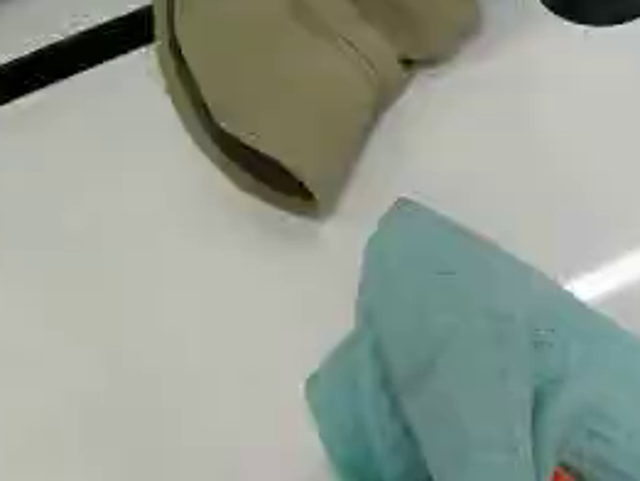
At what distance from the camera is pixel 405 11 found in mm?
384

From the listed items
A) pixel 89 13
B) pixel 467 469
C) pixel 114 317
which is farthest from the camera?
pixel 89 13

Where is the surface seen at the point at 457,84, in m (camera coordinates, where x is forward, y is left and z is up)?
(0.389, -0.086, 0.096)

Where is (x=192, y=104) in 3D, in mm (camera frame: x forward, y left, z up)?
(426, 72, 78)

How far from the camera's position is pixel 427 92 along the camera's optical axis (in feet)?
1.283

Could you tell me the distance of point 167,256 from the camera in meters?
0.373

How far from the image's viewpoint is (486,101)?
14.82 inches

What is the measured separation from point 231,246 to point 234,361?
0.070 metres

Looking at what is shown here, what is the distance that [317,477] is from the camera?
279 millimetres

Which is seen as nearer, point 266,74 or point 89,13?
point 266,74

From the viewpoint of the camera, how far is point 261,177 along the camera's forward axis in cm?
38.2

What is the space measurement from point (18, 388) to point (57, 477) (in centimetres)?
5.6

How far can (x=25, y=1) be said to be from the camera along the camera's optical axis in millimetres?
507

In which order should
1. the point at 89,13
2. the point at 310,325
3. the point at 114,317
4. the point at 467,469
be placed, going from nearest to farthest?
the point at 467,469, the point at 310,325, the point at 114,317, the point at 89,13

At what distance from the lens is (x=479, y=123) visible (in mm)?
369

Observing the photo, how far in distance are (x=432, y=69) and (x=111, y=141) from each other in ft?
0.657

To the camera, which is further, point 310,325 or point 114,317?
point 114,317

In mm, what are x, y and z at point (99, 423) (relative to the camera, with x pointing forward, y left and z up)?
(327, 110, -94)

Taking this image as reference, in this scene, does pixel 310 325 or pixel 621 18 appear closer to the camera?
pixel 310 325

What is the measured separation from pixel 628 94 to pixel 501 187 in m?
0.104

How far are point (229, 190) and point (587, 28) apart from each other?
0.247 m

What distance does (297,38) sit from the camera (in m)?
0.392

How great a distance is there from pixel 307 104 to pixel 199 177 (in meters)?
0.083
